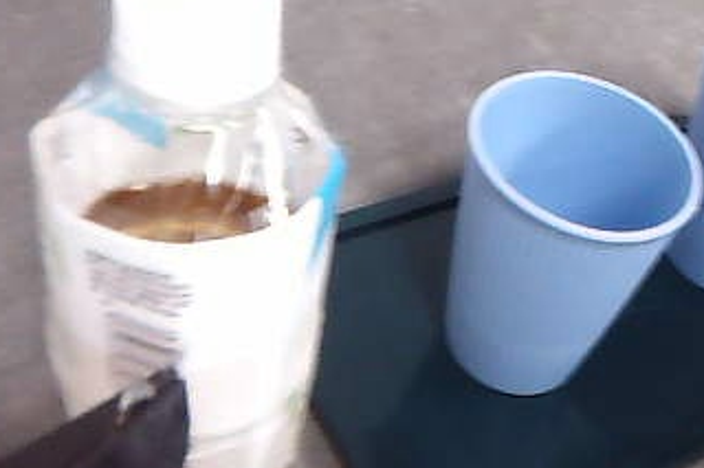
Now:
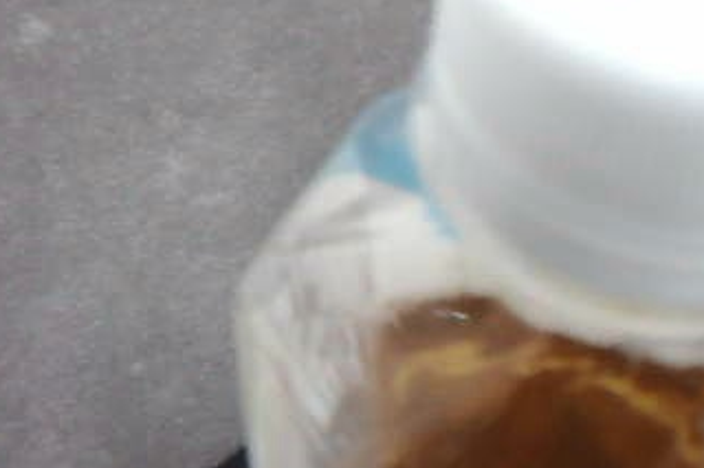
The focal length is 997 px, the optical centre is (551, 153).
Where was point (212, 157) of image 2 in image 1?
out of view
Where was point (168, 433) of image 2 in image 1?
out of view
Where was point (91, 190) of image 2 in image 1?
out of view
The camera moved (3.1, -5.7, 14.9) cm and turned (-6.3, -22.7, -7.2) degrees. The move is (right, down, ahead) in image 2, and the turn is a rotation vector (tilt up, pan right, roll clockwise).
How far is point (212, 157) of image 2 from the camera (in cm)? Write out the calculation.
Same point in image 1: out of view, so can't triangulate
Depth by eye ≈ 30.9 cm
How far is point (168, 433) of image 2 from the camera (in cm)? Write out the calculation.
Same point in image 1: out of view, so can't triangulate
Depth by eye ≈ 25.5 cm
